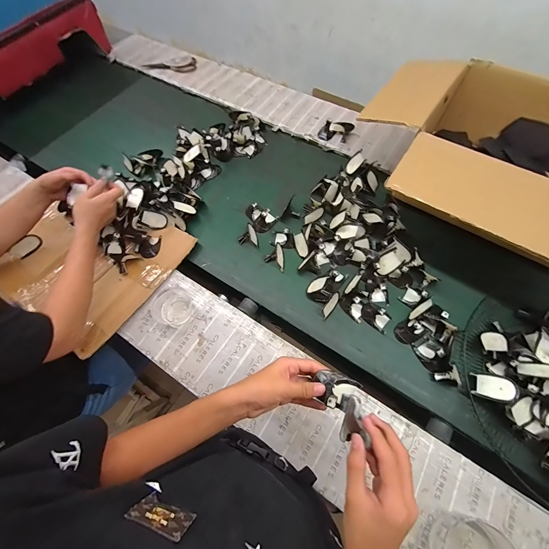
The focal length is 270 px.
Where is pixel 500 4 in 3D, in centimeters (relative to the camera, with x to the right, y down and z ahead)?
(89.3, -106.5, 108.3)

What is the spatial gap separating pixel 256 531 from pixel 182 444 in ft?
0.46

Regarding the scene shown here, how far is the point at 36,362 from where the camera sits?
1.650ft

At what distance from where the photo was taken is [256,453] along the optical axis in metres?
0.44

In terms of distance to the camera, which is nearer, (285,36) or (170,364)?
(170,364)

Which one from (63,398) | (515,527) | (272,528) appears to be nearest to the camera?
(272,528)

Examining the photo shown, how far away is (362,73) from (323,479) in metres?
1.77

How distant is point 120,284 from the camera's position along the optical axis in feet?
2.22

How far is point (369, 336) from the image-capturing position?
2.028ft

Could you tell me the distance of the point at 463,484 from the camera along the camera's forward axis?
1.591ft

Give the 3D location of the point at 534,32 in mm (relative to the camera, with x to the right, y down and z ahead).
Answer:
(1025, -958, 1085)

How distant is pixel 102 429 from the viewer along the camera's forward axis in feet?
1.16

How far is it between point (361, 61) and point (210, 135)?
43.41 inches

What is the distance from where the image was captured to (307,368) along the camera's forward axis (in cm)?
42.1

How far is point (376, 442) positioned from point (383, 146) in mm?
822

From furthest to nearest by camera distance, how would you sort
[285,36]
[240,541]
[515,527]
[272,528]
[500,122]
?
[285,36] → [500,122] → [515,527] → [272,528] → [240,541]

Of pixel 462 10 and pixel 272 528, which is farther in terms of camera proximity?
pixel 462 10

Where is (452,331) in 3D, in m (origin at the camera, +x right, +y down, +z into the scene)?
(0.382, 0.123, 0.590)

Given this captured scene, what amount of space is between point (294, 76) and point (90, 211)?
5.352 feet

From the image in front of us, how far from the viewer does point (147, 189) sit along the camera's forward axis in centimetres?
78.9

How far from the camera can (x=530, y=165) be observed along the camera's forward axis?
2.514 feet

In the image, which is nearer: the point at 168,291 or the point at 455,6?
the point at 168,291

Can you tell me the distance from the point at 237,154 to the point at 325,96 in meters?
1.17
